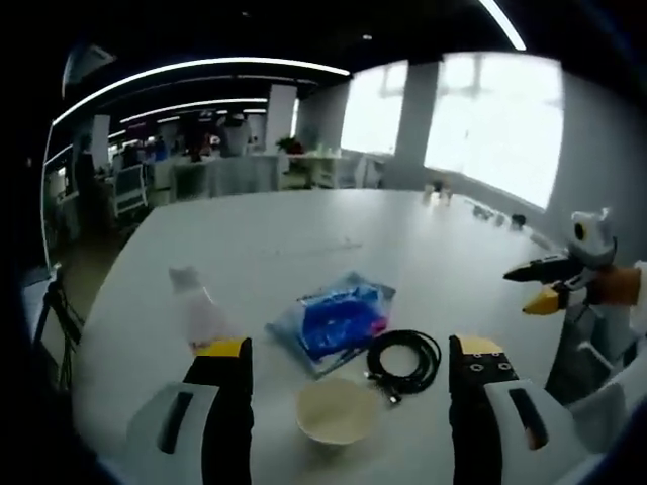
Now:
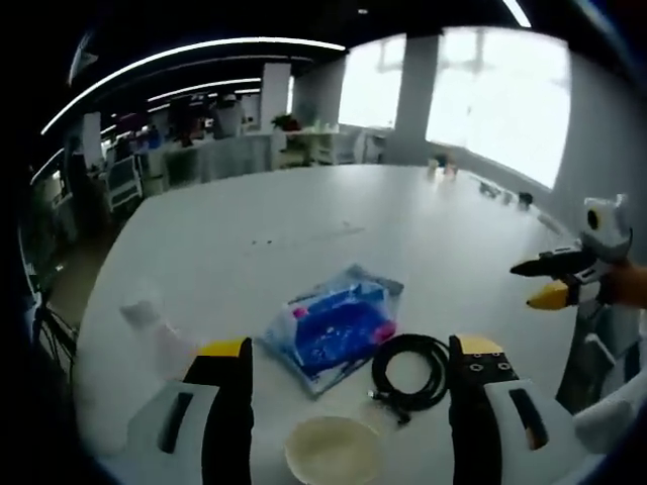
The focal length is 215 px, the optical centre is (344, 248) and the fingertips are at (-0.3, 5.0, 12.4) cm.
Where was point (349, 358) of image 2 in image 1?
[348, 345]
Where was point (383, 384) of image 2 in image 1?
[377, 368]
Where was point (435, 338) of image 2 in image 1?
[423, 334]
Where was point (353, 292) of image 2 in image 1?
[352, 294]
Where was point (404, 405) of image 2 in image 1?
[397, 388]
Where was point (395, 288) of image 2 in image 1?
[388, 292]
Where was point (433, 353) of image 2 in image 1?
[421, 346]
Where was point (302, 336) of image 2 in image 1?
[309, 325]
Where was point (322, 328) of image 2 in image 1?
[325, 320]
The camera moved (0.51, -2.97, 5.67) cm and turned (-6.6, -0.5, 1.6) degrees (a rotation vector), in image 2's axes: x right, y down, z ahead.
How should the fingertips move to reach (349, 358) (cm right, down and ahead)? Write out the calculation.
Same point in image 1: (348, 345)
Lens distortion: small
With the camera's turn undone = (348, 345) rotated by (6.6, 0.5, -1.6) degrees = (352, 316)
Parallax in y = 316 − 358 = -42 px
Pixels from centre = 316 − 248 = 68 px
Depth = (focal length × move down − pixels from centre × move ahead) / parallax = (215 × (-2.97) − 68 × 5.67) / (-42) = (-638.55 − 385.56) / (-42) = -1024.11 / (-42) = 24.4 cm
Right of the camera ≈ 0.6 cm
Down from the camera ≈ 13.8 cm
Offset = (right, down, depth) − fingertips = (0.6, 13.8, 24.4) − (-0.3, 5.0, 12.4) = (0.9, 8.8, 12.0) cm
Is that point where the fingertips would close? no
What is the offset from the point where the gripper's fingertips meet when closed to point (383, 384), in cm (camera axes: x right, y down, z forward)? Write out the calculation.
Same point in image 1: (377, 368)
Lens distortion: too large to triangulate
Estimated depth ≈ 21.1 cm
Right of the camera ≈ 4.5 cm
Down from the camera ≈ 15.8 cm
Offset = (right, down, depth) − fingertips = (4.5, 15.8, 21.1) − (-0.3, 5.0, 12.4) = (4.8, 10.8, 8.7) cm
Is that point where the fingertips would close? no
